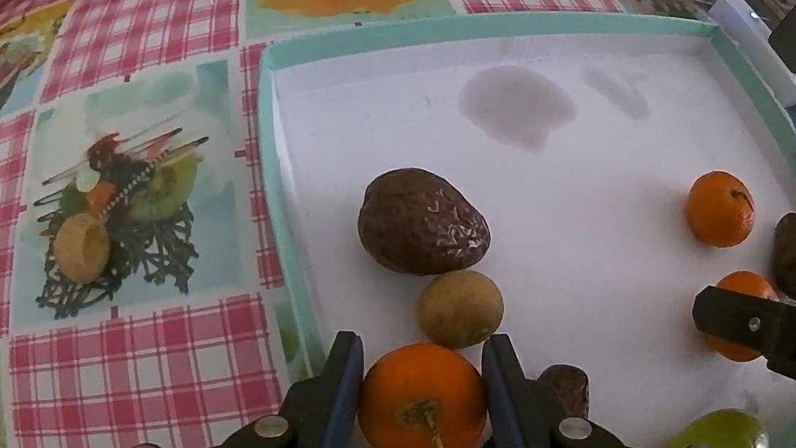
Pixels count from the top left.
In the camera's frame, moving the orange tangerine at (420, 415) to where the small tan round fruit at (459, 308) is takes 1.2 cm to the right, 2.2 cm up and 2.6 cm forward.
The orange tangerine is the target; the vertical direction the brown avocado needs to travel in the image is down.
